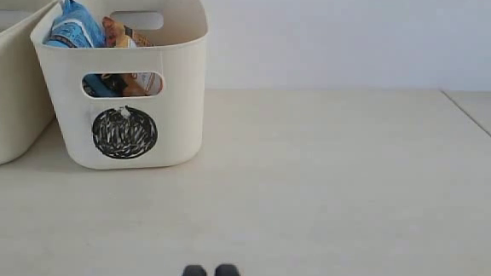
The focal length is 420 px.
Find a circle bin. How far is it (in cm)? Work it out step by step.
Location: (156, 131)
Opposite edges: (46, 82), (204, 82)
Apparent size = 204 − 46 = 158 px
True size ≈ 15.8 cm
Distance from the camera = focal length × true size ÷ apparent size = 420 × 15.8 ÷ 158 = 42.0 cm
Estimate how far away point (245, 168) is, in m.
0.49
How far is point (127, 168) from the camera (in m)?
0.48
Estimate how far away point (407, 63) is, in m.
0.64
